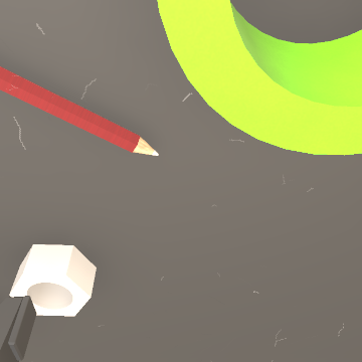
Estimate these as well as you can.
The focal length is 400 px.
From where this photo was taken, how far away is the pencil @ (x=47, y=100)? 15.5 cm.
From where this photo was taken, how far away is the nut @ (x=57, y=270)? 20.6 cm.
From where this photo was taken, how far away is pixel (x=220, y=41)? 10.1 cm.
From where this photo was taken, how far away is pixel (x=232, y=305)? 26.0 cm.
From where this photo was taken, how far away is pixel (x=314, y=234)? 21.7 cm.
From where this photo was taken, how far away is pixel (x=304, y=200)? 20.1 cm.
